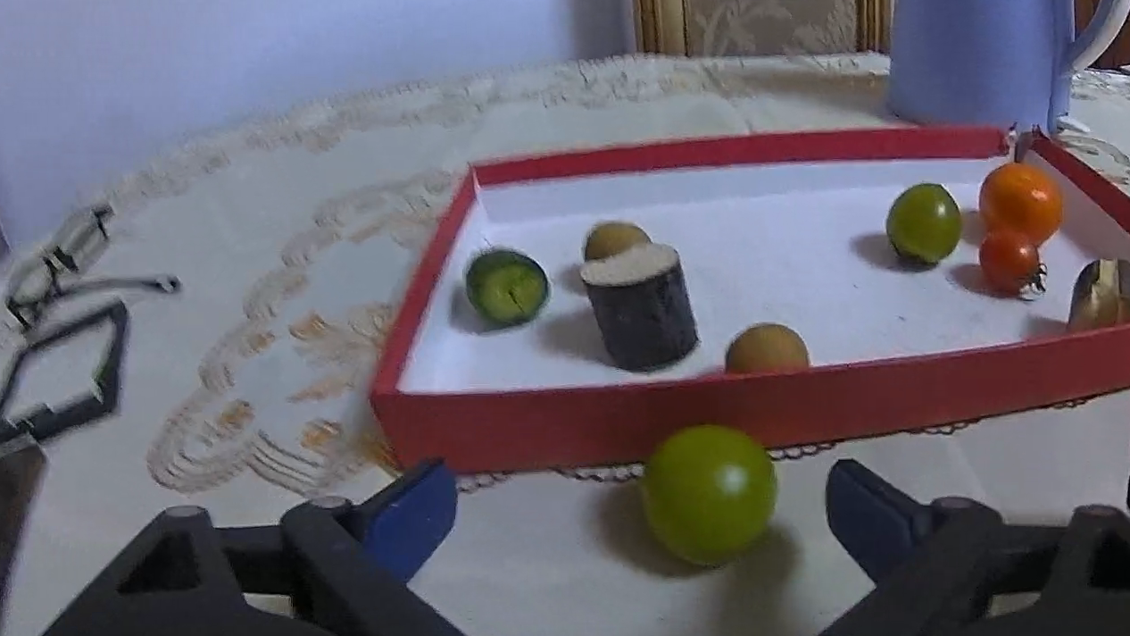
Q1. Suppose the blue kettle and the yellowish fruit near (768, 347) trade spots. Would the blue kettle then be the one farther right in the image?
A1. no

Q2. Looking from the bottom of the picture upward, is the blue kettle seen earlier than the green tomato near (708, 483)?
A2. no

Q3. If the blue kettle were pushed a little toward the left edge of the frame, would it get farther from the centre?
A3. no

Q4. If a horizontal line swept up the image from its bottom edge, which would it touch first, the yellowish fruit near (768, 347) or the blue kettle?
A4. the yellowish fruit

